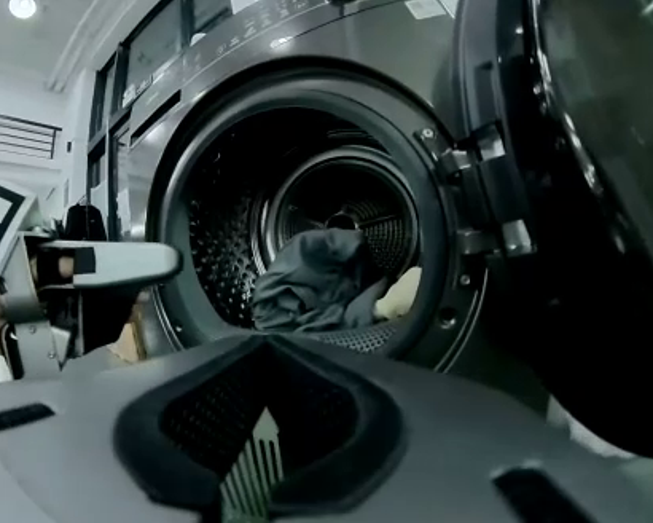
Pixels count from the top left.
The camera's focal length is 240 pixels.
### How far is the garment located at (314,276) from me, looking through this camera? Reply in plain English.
From the lens, the garment located at (314,276) is about 14.1 inches away.

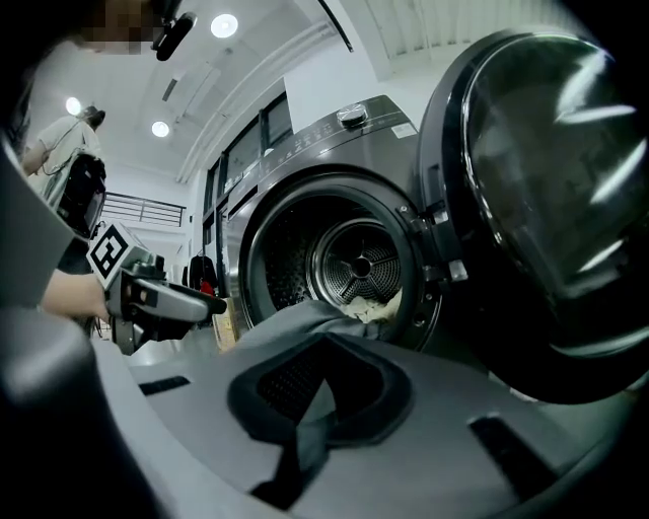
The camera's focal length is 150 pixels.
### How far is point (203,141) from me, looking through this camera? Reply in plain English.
From the lens, point (203,141) is about 116.2 inches away.

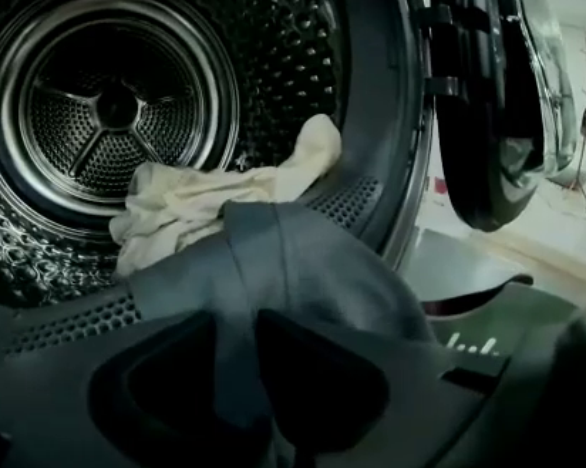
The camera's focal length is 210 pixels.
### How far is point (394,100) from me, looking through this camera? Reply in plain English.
From the lens, point (394,100) is about 7.1 inches away.

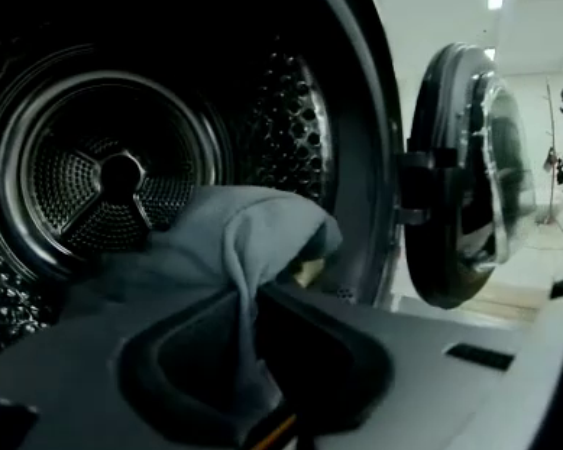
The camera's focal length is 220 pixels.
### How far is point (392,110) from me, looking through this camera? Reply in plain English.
From the lens, point (392,110) is about 8.9 inches away.

